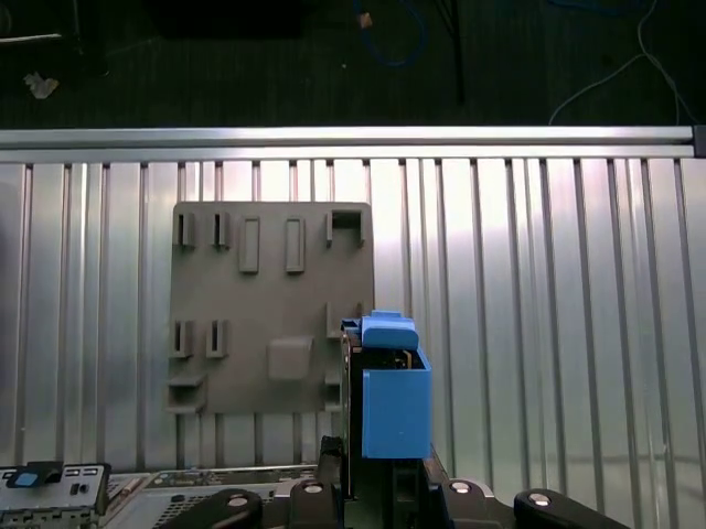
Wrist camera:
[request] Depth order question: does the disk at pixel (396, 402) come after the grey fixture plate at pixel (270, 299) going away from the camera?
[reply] no
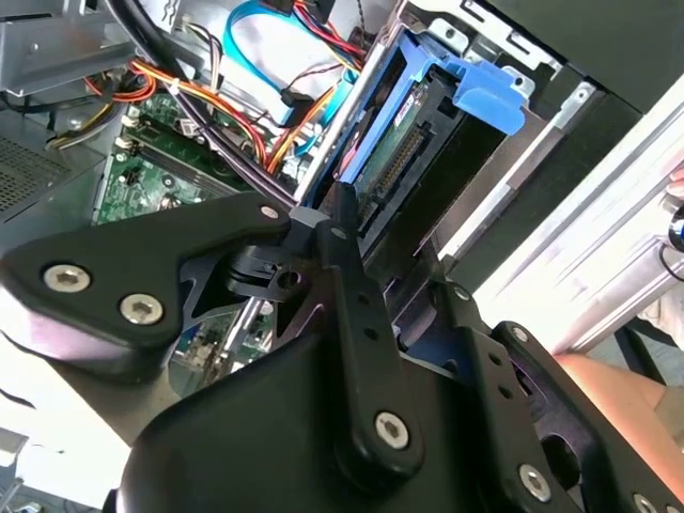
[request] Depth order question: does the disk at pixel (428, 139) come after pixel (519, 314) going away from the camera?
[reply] no
